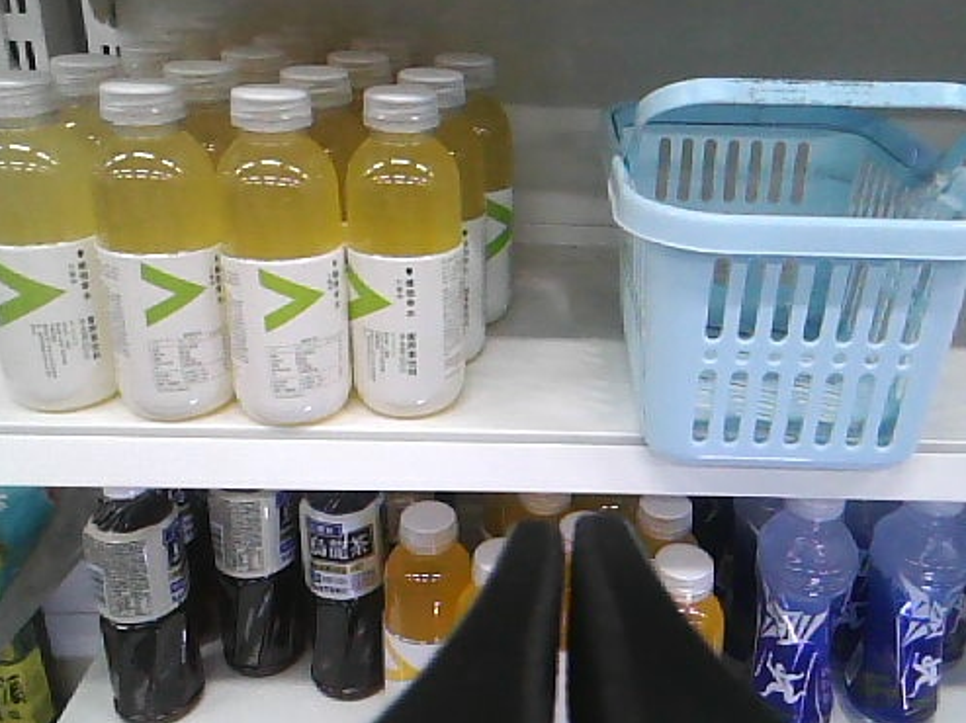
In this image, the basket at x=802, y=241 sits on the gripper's right.
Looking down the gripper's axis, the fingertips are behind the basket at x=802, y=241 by 12.8 inches.
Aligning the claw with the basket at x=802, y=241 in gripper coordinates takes 4.5 inches to the right and 1.8 inches down.
